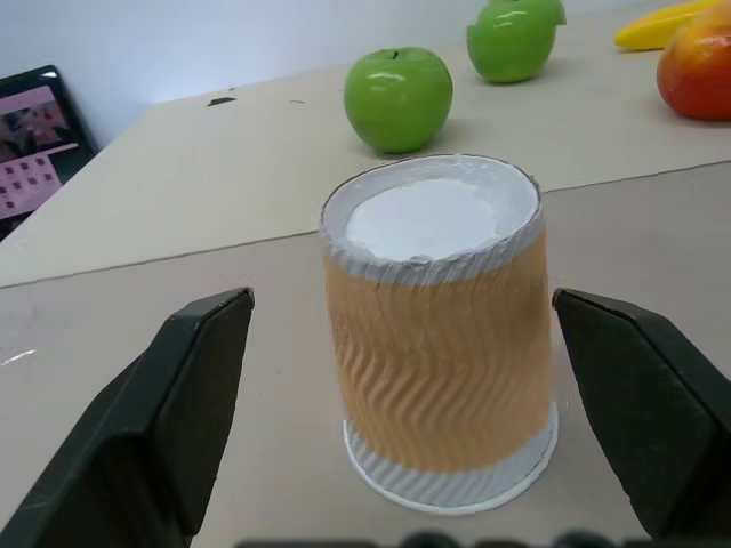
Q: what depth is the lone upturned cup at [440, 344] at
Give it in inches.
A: That's 3.9 inches.
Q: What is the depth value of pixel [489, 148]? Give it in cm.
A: 30.7 centimetres, roughly.
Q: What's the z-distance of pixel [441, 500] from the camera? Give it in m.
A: It's roughly 0.127 metres from the lens.
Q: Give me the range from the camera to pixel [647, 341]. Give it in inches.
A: The camera is 2.7 inches from pixel [647, 341].
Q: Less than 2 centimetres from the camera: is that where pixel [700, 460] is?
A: Nope.
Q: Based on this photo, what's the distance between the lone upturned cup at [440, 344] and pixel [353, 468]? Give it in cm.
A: Around 6.7 centimetres.
